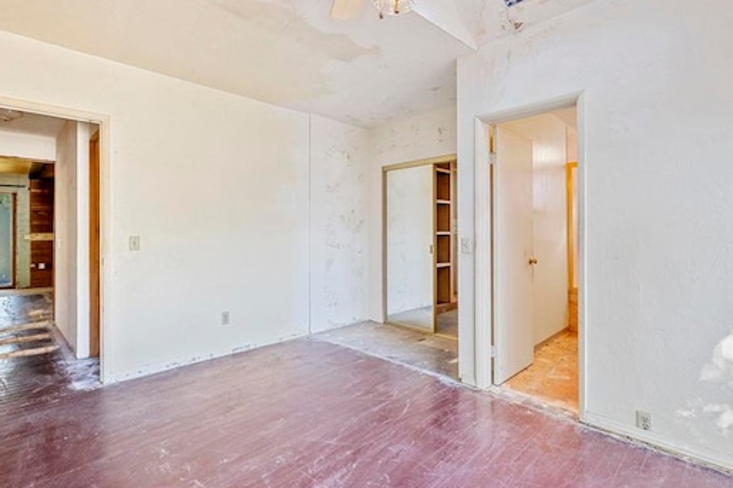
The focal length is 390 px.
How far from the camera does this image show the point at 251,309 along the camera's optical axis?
4138 mm

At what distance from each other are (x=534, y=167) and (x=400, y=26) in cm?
196

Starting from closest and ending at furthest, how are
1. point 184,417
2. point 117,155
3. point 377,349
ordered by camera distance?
point 184,417, point 117,155, point 377,349

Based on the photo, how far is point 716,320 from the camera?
1.92 metres

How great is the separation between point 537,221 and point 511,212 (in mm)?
919

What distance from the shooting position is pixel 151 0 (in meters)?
2.41

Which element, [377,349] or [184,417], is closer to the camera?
[184,417]

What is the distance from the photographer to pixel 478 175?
9.53 feet

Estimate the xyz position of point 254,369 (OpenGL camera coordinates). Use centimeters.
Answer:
(-97, -109, -355)

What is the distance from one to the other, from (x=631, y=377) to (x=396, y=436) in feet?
4.65

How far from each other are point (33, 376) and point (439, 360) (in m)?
3.45

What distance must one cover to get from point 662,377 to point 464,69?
2.43 metres

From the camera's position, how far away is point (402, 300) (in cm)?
591

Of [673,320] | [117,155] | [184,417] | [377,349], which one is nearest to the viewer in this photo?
[673,320]

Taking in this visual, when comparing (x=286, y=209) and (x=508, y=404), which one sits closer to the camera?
(x=508, y=404)

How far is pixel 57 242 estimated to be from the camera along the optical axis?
5.17 meters

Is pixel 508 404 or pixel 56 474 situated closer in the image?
pixel 56 474

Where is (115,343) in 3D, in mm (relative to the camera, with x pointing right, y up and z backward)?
(-1997, -793, -3321)

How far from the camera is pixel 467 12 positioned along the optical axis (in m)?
2.64

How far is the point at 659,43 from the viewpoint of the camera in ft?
6.70

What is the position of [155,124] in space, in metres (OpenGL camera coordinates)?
(-1.79, 1.03, -3.47)

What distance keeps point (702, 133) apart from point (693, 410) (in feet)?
4.79

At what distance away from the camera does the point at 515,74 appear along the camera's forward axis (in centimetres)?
266
